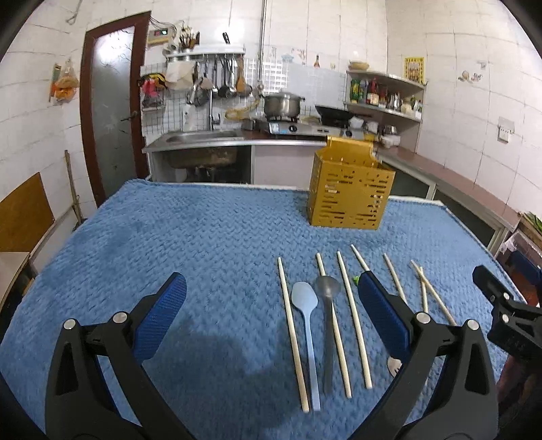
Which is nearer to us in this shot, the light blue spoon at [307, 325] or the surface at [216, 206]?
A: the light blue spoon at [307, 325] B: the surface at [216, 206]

A

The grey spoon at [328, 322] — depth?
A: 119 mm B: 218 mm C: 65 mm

B

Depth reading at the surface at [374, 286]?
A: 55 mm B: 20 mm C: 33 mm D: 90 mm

D

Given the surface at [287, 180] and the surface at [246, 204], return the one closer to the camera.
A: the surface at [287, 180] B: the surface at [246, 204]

B

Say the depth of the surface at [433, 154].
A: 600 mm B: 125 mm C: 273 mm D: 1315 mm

D

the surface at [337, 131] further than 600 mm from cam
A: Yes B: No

A

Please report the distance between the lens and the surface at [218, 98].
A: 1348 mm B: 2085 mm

A

